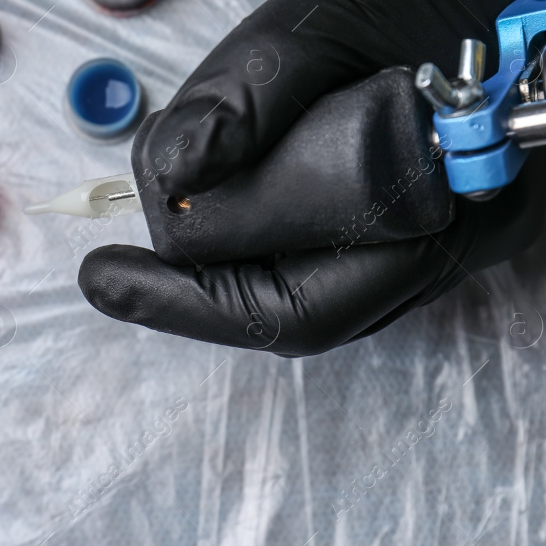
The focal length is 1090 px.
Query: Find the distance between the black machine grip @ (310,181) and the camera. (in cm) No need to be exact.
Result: 18 cm from the camera.
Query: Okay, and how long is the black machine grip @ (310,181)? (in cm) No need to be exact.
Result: Best guess, 5 cm.
